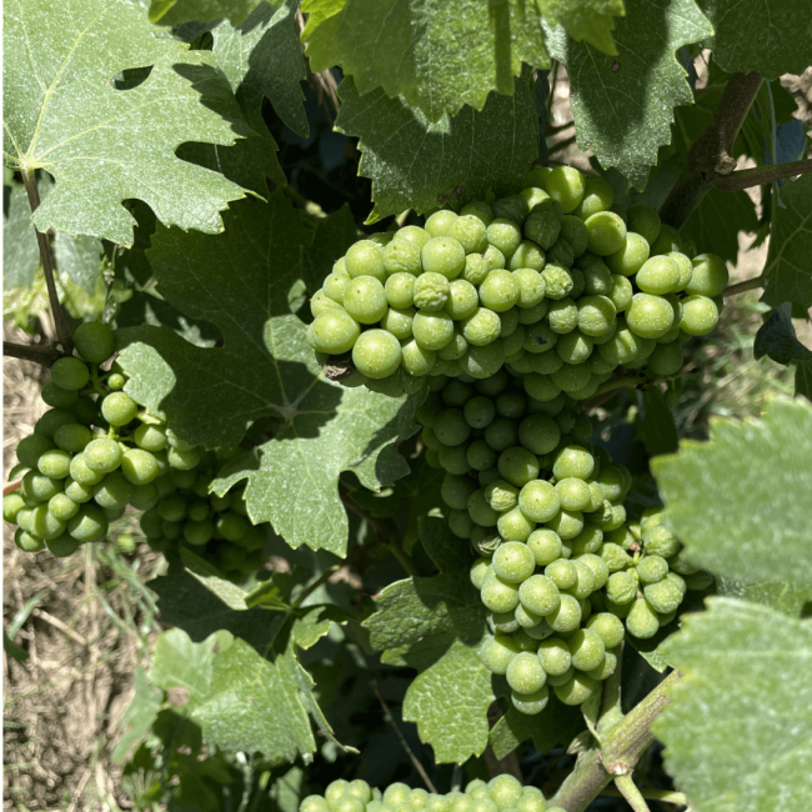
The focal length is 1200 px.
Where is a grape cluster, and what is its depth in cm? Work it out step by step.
Position in the image: (522, 294)
Edge pixels: (312, 309), (725, 275)
Span in the image = √((725 − 312)² + (309 − 275)²) = 414 px
Actual span ≈ 10.5 cm
Depth = focal length × actual span / span in the image = 1200 × 10.5 / 414 = 30.4 cm
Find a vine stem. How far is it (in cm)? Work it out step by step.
Position in the image: (48, 267)
Edge pixels: (25, 170), (68, 354)
Span in the image = √((68 − 25)² + (354 − 170)²) = 189 px
Actual span ≈ 5.7 cm
Depth = focal length × actual span / span in the image = 1200 × 5.7 / 189 = 36.2 cm
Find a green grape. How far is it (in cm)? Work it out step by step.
Position in the image: (650, 315)
Edge pixels: (626, 311), (672, 320)
Span in the image = √((672 − 626)² + (320 − 311)²) = 47 px
Actual span ≈ 1.2 cm
Depth = focal length × actual span / span in the image = 1200 × 1.2 / 47 = 30.6 cm
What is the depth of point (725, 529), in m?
0.247
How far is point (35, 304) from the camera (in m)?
0.499
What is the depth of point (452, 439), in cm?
34.0
